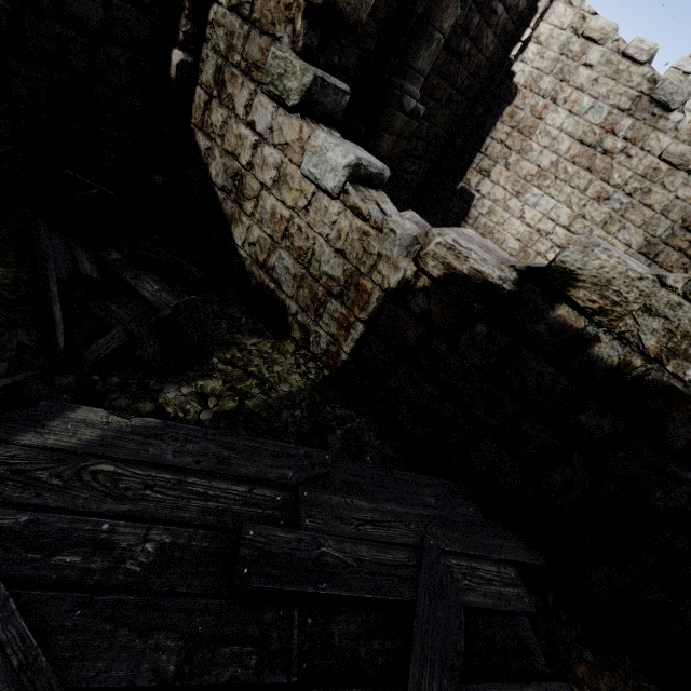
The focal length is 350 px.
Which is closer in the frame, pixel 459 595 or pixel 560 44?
pixel 459 595

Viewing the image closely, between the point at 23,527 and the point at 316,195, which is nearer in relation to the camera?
the point at 23,527

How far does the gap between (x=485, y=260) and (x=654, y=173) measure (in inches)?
379

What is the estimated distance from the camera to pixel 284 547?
2.33 metres

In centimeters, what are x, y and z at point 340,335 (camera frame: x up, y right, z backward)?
(13, -6, -434)

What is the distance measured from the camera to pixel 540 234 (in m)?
10.7

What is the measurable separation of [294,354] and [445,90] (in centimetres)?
910

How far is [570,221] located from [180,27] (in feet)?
34.3

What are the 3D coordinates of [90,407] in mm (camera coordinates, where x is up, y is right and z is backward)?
(-470, -1934, -2617)

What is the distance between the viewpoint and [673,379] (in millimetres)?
2602

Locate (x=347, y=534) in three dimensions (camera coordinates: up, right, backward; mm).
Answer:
(-1453, 12, -2648)

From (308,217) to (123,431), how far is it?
2.98m

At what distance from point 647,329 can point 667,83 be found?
10170 mm

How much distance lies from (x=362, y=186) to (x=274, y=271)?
1606 mm

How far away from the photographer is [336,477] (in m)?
3.10

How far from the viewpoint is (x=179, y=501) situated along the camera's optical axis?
2.40 metres

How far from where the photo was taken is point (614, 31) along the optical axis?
8.81 metres

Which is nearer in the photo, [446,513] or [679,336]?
[679,336]

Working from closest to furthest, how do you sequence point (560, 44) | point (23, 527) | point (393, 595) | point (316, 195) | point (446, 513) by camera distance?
1. point (23, 527)
2. point (393, 595)
3. point (446, 513)
4. point (316, 195)
5. point (560, 44)

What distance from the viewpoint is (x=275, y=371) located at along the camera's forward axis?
13.8 feet

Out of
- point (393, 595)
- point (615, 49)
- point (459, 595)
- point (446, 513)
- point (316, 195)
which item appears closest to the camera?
point (393, 595)

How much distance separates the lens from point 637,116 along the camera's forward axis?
8883mm

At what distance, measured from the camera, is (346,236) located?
12.9 feet
